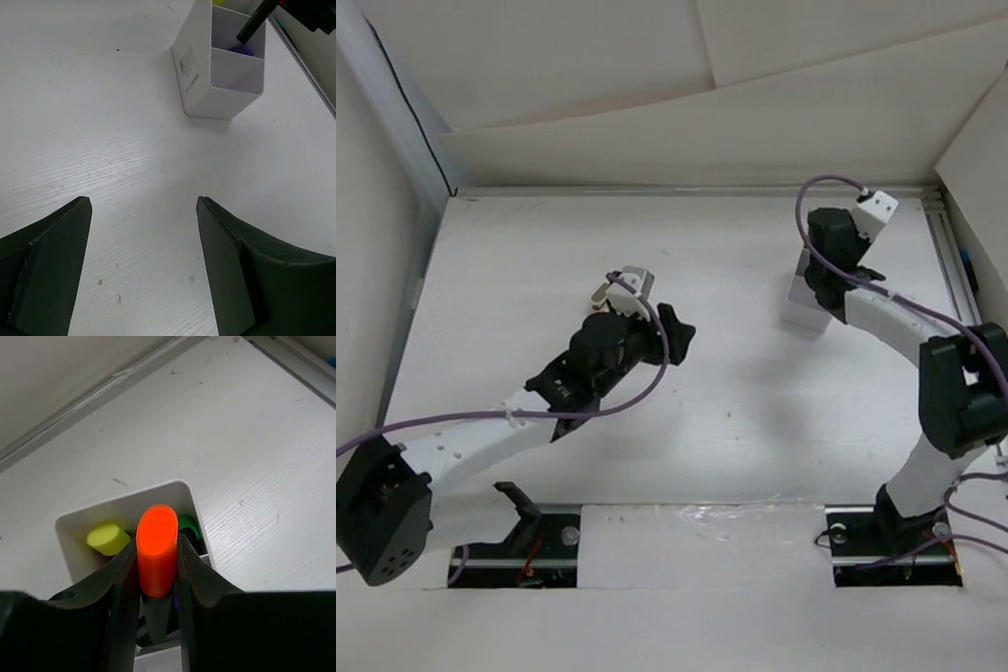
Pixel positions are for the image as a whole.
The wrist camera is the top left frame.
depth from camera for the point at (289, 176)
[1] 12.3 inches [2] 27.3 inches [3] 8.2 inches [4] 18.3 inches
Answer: [4]
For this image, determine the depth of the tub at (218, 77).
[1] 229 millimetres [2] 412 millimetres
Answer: [2]
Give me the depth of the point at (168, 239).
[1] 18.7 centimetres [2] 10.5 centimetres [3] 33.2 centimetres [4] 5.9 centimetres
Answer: [3]
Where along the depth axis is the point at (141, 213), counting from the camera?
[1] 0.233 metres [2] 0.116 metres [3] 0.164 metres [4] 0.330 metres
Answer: [4]
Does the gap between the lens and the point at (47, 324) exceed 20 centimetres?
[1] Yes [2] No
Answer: [2]
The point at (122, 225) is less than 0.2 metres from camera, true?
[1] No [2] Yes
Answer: [1]
